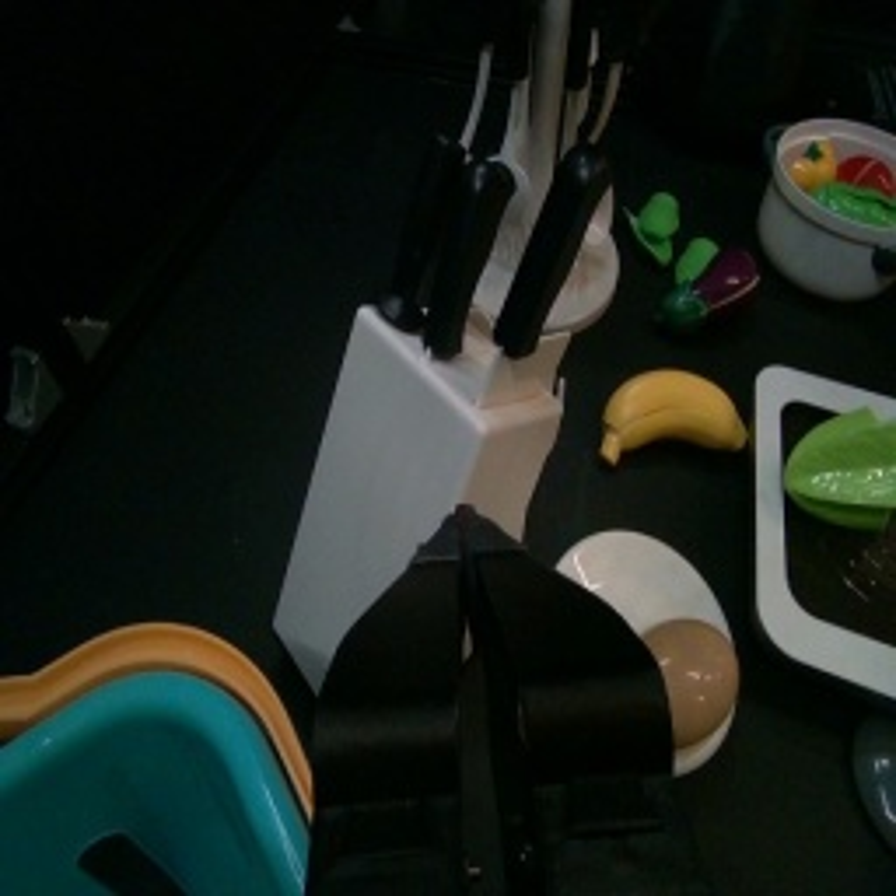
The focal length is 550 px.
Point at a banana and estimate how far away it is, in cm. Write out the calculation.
Position in the image: (666, 404)
Edges: (603, 420), (732, 405)
Size in the image = sqrt((732 - 603)^2 + (420 - 405)^2) = 130 px
Actual size ≈ 7.8 cm
Distance from the camera = focal length * actual size / size in the image = 550 * 7.8 / 130 = 33.0 cm
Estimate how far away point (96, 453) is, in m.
0.342
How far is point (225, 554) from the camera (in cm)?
30.9
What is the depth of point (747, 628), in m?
0.293
